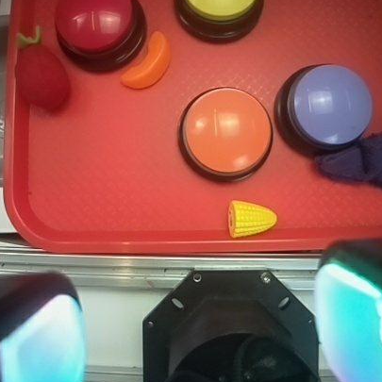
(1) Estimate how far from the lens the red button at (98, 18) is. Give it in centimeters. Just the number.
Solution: 26.3
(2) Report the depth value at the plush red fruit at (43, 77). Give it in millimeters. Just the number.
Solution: 258
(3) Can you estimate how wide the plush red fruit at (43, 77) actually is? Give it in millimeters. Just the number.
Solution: 45
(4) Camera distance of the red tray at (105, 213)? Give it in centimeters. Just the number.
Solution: 28.8
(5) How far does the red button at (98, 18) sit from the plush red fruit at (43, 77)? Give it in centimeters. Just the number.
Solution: 7.0
